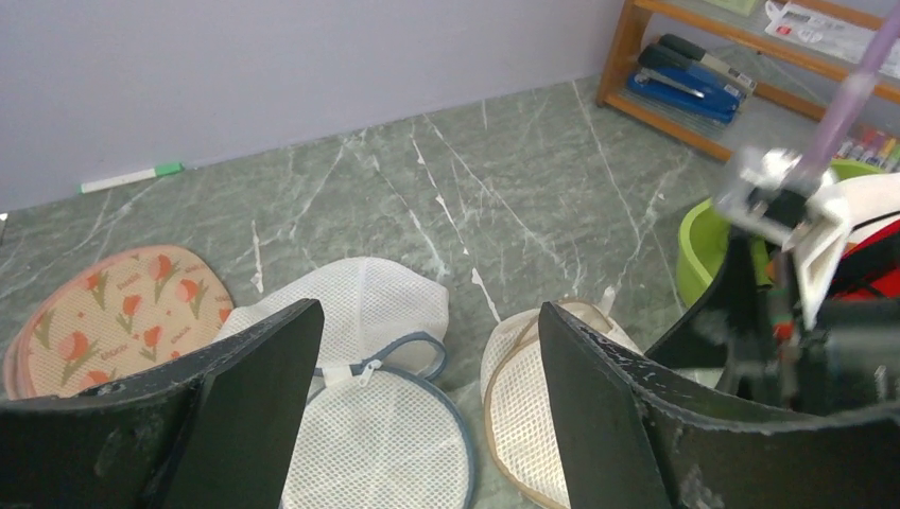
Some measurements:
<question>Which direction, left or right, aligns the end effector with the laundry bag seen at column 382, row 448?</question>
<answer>left</answer>
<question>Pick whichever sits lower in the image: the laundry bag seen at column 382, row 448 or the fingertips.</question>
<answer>the laundry bag seen at column 382, row 448</answer>
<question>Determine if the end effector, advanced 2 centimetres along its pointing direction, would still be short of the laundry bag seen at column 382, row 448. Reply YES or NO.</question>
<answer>YES</answer>
